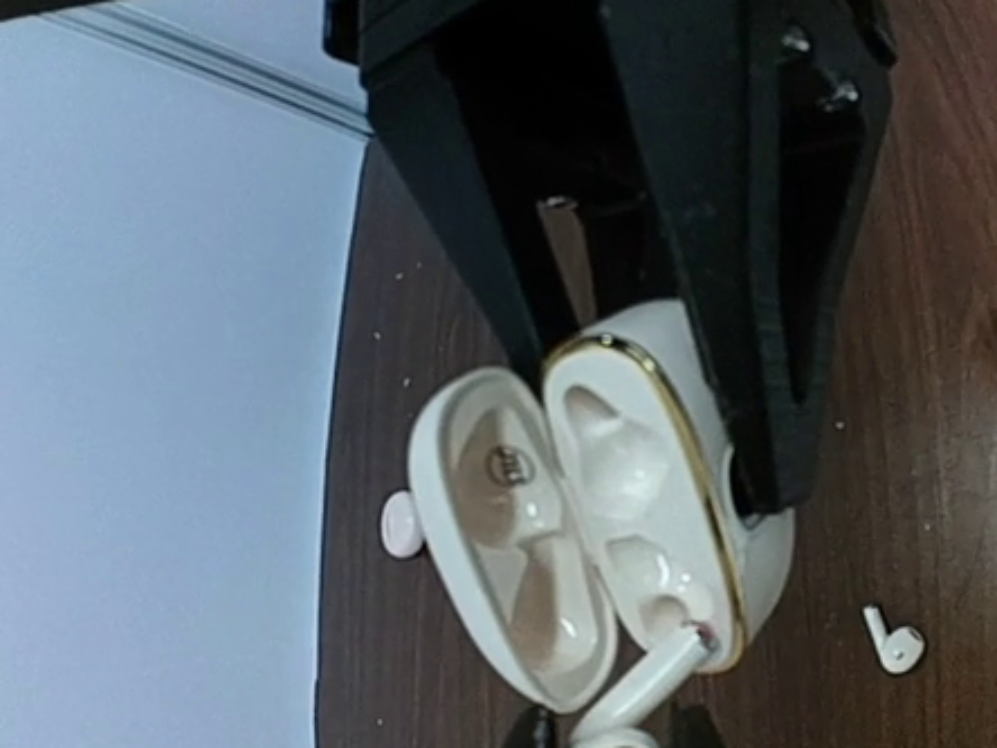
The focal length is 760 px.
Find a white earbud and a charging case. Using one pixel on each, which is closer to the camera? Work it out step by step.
White earbud: at (901, 648), depth ≈ 26.0 cm
Charging case: at (575, 508), depth ≈ 10.6 cm
Compare the depths: 10.6 < 26.0
Closer to the camera: charging case
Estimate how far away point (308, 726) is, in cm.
63.4
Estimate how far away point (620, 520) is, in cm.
10.1
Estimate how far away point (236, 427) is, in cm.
67.9
